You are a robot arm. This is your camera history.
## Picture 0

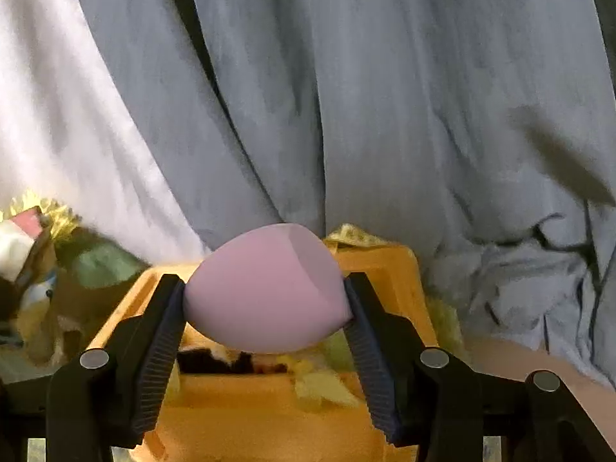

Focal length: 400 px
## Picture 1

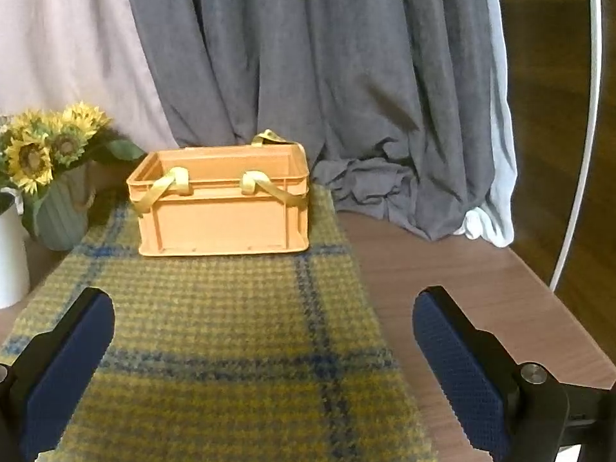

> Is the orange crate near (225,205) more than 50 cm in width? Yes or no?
no
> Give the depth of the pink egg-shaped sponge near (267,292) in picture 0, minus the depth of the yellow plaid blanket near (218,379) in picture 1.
-30.7 cm
